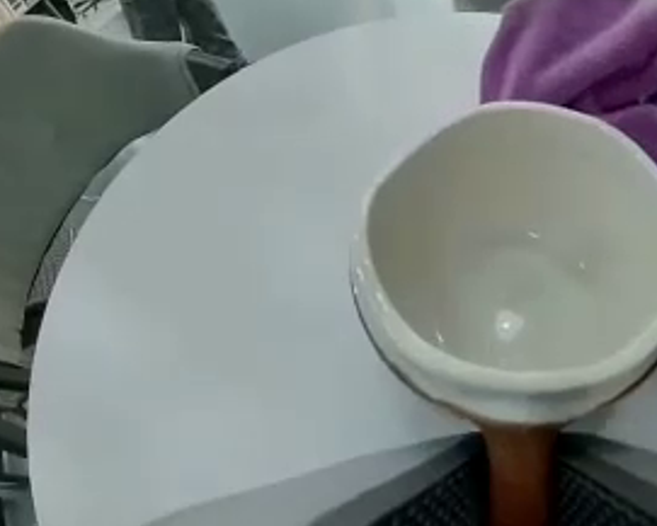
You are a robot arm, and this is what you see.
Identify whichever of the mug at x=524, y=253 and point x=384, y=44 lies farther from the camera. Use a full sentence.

From the camera's viewpoint, the farther of the mug at x=524, y=253 and point x=384, y=44 is point x=384, y=44.

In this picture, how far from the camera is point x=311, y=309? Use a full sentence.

The image puts point x=311, y=309 at a depth of 18 centimeters.

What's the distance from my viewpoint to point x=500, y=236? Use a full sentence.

In camera coordinates, point x=500, y=236 has a depth of 11 centimeters.

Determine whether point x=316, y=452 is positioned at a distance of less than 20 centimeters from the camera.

yes

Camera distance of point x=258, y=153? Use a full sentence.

The image puts point x=258, y=153 at a depth of 24 centimeters.

